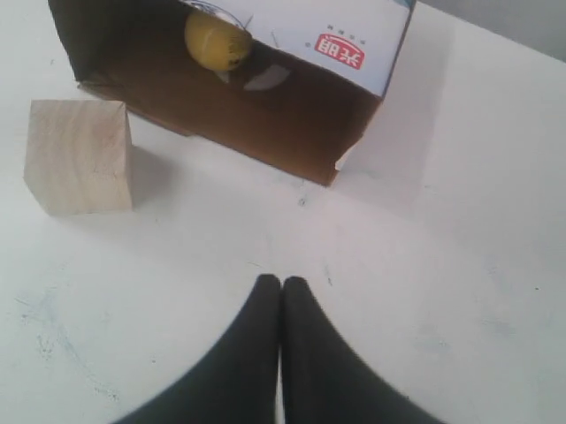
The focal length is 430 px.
- depth of the spot at pixel [297, 314] (cm): 9
- the spot at pixel [462, 209] depth estimate (cm): 42
- the spot at pixel [93, 93] depth (from camera) (cm): 39
